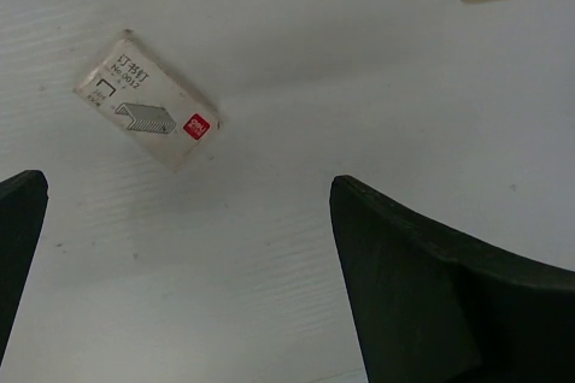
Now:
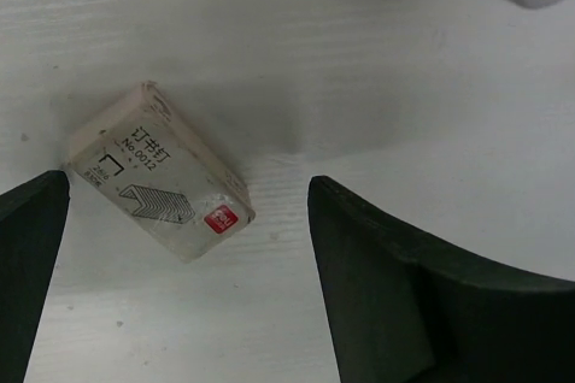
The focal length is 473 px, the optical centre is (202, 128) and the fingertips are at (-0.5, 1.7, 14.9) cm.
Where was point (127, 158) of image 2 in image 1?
[116, 80]
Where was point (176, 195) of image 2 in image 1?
[158, 109]
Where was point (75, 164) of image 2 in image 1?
[79, 90]
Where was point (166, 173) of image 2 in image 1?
[148, 90]
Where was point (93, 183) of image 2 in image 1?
[94, 105]
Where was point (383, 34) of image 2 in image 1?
out of view
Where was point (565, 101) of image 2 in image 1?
[450, 6]
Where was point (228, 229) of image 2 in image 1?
[203, 135]
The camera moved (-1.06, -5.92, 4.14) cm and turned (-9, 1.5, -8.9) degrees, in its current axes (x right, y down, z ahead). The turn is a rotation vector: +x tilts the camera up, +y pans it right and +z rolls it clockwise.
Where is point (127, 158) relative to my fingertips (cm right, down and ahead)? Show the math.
Same point in image 1: (116, 80)
Lens distortion: small
Without the rotation = (116, 80) rotated by (9, -1.5, 8.9) degrees = (115, -11)
Parallax in y = -11 - 158 = -169 px
Pixels from centre = -11 - 128 = -139 px
Depth = (focal length * move down - pixels from centre * move ahead) / parallax = (473 * (-5.92) - (-139) * 4.14) / (-169) = (-2800.16 - (-575.46)) / (-169) = -2224.7 / (-169) = 13.2 cm
Right of the camera = (x - centre x) * depth / focal length = (127 - 202) * 13.2 / 473 = -2.1 cm
Down from the camera = (y - centre y) * depth / focal length = (158 - 128) * 13.2 / 473 = 0.8 cm
From the fingertips = (right, down, depth) - fingertips = (-2.1, 0.8, 13.2) - (-0.5, 1.7, 14.9) = (-1.6, -0.9, -1.7) cm
Between the fingers? no
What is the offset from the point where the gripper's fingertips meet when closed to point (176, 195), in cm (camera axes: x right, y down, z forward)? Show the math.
Same point in image 1: (158, 109)
Lens distortion: small
Without the rotation = (158, 109) rotated by (9, -1.5, 8.9) degrees = (154, 26)
Parallax in y = 26 - 195 = -169 px
Pixels from centre = 26 - 128 = -102 px
Depth = (focal length * move down - pixels from centre * move ahead) / parallax = (473 * (-5.92) - (-102) * 4.14) / (-169) = (-2800.16 - (-422.28)) / (-169) = -2377.88 / (-169) = 14.1 cm
Right of the camera = (x - centre x) * depth / focal length = (176 - 202) * 14.1 / 473 = -0.8 cm
Down from the camera = (y - centre y) * depth / focal length = (195 - 128) * 14.1 / 473 = 2.0 cm
From the fingertips = (right, down, depth) - fingertips = (-0.8, 2.0, 14.1) - (-0.5, 1.7, 14.9) = (-0.3, 0.3, -0.8) cm
Between the fingers? yes
